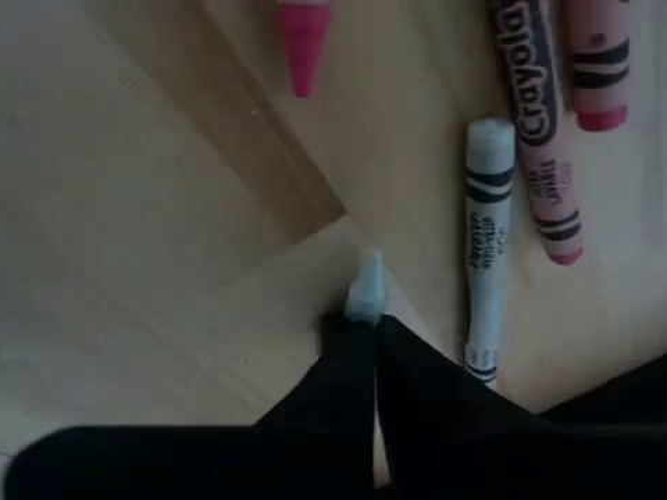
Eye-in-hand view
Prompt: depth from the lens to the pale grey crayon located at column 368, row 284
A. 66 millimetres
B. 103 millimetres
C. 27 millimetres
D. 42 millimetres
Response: B

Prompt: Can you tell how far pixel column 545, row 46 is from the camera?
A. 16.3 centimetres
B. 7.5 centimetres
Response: B

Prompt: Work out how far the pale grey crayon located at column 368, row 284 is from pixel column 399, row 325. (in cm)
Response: 1.2 centimetres

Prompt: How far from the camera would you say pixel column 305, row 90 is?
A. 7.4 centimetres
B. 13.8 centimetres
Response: A

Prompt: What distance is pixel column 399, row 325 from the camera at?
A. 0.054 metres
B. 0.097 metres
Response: B

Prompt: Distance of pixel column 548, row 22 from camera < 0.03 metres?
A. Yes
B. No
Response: B

